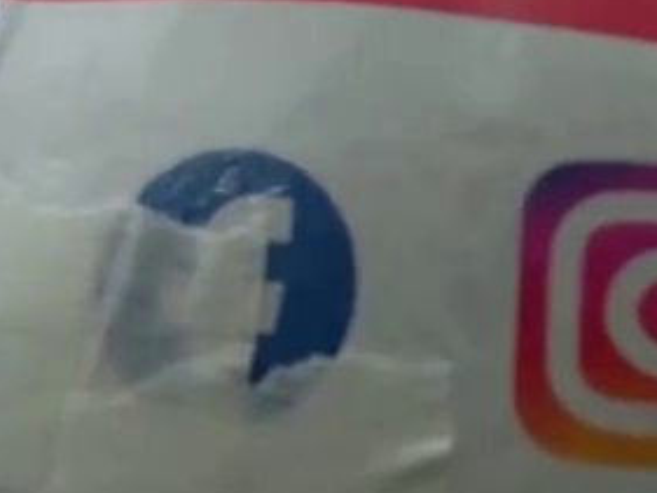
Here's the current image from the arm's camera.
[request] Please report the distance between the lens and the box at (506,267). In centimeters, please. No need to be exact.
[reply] 5 cm
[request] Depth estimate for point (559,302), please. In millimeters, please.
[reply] 51 mm
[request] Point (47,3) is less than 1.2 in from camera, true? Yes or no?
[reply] No
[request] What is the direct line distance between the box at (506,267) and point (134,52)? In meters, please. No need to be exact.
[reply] 0.03 m
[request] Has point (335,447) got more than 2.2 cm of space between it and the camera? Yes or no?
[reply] Yes
